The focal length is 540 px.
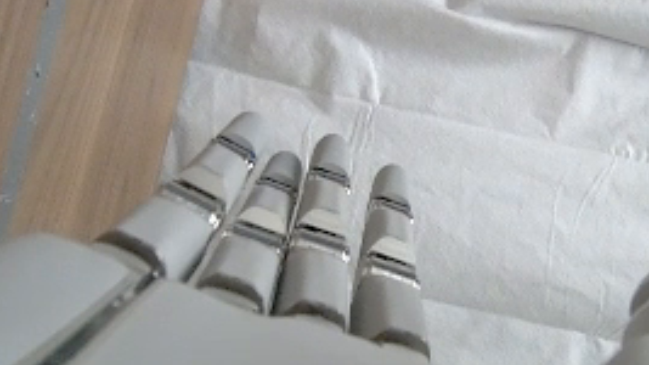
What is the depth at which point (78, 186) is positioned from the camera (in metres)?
0.39

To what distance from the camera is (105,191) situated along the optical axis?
44.0 centimetres

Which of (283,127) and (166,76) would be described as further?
(283,127)

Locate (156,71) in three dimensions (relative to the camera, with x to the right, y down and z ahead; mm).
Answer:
(-134, -85, 484)

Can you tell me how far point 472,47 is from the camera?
0.56 m

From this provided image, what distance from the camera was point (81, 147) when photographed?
1.252ft

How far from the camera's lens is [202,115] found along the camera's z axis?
1.836ft

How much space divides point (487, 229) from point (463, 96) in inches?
5.32

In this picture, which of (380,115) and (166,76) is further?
(380,115)

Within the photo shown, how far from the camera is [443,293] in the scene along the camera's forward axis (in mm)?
543

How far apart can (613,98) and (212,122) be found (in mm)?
429

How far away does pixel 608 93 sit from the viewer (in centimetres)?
55.9

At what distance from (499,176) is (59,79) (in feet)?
1.32

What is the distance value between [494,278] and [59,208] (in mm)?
390

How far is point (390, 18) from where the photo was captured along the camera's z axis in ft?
1.84

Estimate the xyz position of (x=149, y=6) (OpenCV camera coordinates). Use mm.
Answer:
(-126, -122, 437)

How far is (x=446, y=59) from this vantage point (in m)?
0.56

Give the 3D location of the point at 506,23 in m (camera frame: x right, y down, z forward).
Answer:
(0.197, -0.157, 0.555)

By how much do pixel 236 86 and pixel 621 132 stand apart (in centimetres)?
41.7

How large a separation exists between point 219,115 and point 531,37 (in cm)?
33.2
